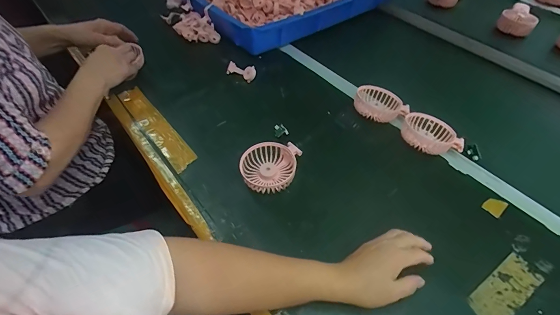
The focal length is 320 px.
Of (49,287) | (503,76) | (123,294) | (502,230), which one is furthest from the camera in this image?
(503,76)

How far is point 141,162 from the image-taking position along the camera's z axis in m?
0.700

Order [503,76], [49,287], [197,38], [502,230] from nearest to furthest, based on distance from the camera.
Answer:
[49,287] → [502,230] → [197,38] → [503,76]

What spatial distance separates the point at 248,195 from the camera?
0.518 meters

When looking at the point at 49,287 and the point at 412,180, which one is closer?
the point at 49,287

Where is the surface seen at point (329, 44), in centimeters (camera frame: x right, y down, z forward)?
(13.3, -30.2, 86.5)

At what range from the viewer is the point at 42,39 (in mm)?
659

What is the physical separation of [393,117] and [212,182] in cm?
35.2

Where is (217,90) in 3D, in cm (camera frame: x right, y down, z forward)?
(-13.4, -14.3, 69.2)

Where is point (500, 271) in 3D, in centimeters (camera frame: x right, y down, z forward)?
(29.3, 15.2, 43.0)

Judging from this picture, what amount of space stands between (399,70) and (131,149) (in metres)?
0.757

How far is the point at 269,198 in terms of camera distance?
51.8 centimetres

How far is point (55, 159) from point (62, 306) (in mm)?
332

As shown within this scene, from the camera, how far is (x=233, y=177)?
0.539 metres

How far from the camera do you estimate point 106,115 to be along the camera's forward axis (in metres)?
0.685

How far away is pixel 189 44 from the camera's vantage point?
806 mm

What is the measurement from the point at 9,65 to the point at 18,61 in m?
0.019

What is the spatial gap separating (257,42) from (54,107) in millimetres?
420

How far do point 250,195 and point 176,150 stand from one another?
159 mm

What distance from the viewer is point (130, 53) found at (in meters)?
0.694

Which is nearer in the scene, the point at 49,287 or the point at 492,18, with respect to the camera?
the point at 49,287

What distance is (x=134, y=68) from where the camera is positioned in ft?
2.287

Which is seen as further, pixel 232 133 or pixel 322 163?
pixel 232 133
